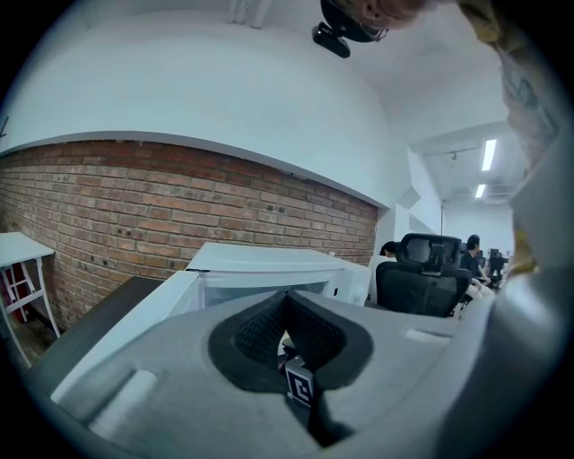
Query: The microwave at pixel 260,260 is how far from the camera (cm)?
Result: 29.9 centimeters
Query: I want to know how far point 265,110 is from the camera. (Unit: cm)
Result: 57.6 centimeters
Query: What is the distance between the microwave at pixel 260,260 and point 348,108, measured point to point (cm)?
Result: 135.1 centimeters
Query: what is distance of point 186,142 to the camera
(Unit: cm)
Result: 47.4 centimeters
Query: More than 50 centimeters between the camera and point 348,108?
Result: yes
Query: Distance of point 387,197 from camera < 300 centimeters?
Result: yes
